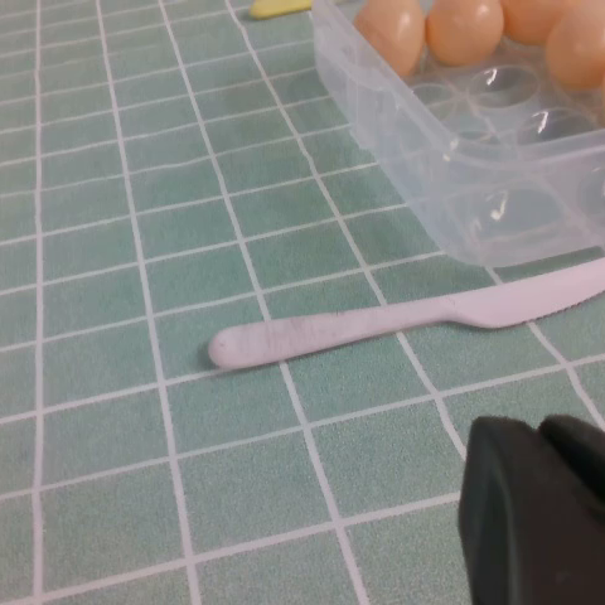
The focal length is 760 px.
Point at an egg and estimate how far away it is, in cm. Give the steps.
Location: (463, 28)
Endpoints: (426, 32), (502, 32)
Size in the image = 502 - 426 = 76 px
Physical size ≈ 4.0 cm
Distance from the camera = focal length × physical size / size in the image = 760 × 4.0 / 76 = 40.0 cm
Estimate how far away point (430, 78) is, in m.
0.428
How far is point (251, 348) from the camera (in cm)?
29.4
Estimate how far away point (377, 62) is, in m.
0.340
